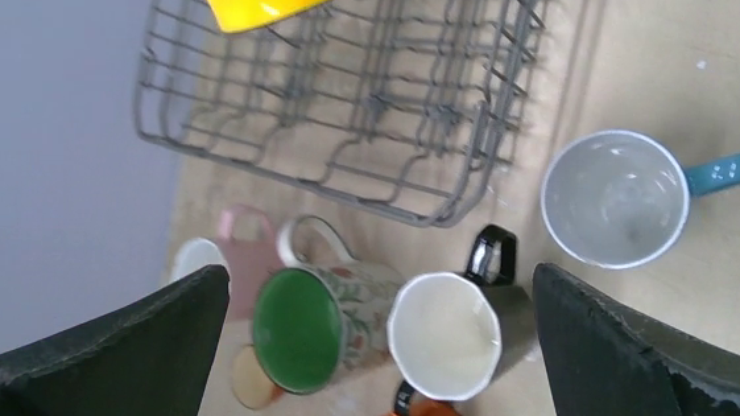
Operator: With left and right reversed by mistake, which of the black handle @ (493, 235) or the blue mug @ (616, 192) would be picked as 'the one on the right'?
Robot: The black handle
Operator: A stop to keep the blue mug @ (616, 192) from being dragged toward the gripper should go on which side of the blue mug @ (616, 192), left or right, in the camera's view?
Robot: Left
